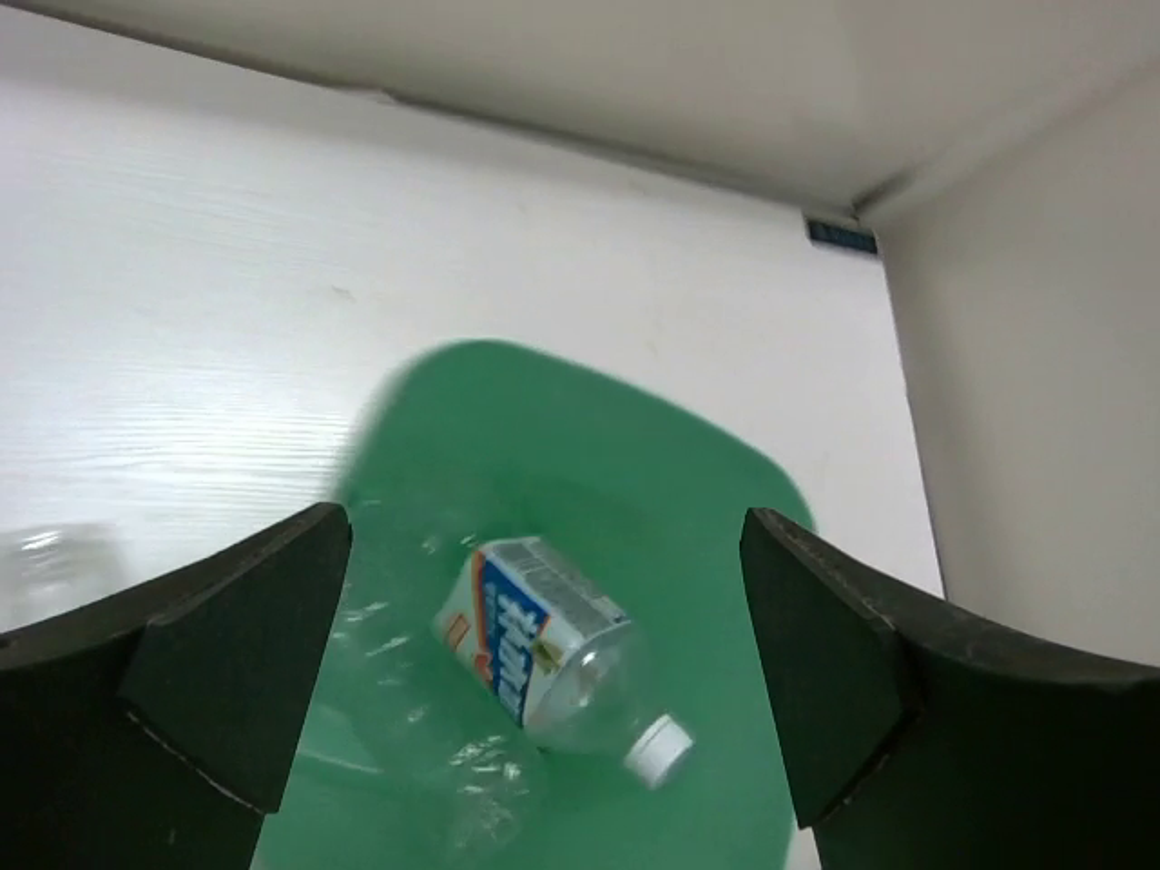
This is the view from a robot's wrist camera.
In this image, is the labelled bottle seen at [553, 647] narrower than 10 cm?
Options: No | Yes
Yes
How long is the labelled bottle seen at [553, 647], as best you can tell?
Options: 38.3 cm | 23.0 cm | 13.8 cm
13.8 cm
What depth does the camera see the blue label seen at [513, 615] at?
Options: 33.4 cm | 18.1 cm | 61.8 cm | 114.2 cm
33.4 cm
Checking: how far is the blue label seen at [513, 615] from the labelled bottle seen at [553, 647]?
Options: 1.6 cm | 0.5 cm | 0.9 cm | 3.0 cm
3.0 cm
